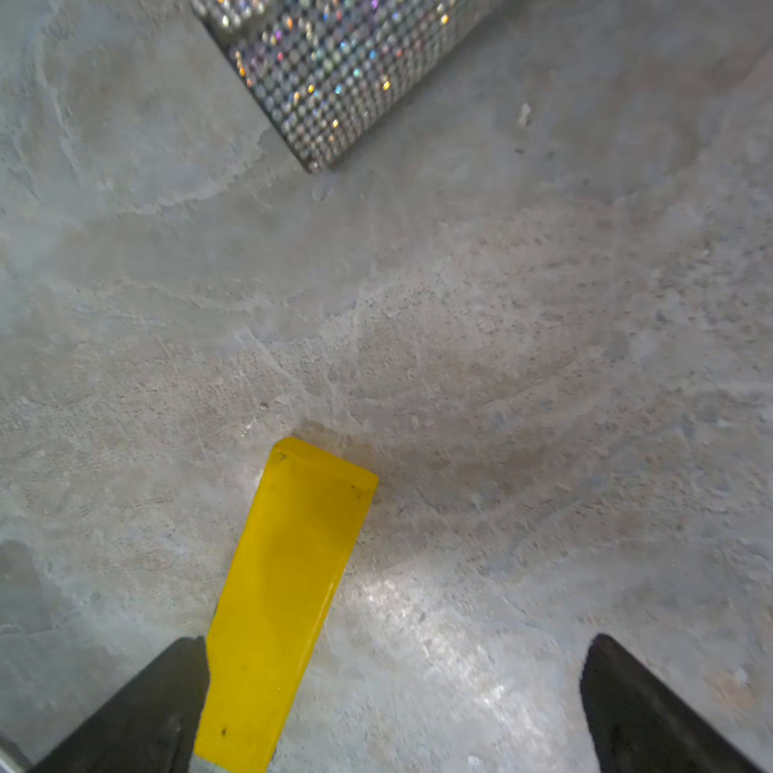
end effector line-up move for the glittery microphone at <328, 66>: left by 1.3 cm and up by 10.5 cm
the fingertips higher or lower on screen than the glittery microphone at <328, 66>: lower
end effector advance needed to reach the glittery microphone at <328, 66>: 4.0 cm
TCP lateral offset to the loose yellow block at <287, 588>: left by 2.8 cm
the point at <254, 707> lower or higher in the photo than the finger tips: lower
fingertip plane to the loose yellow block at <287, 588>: 1.9 cm
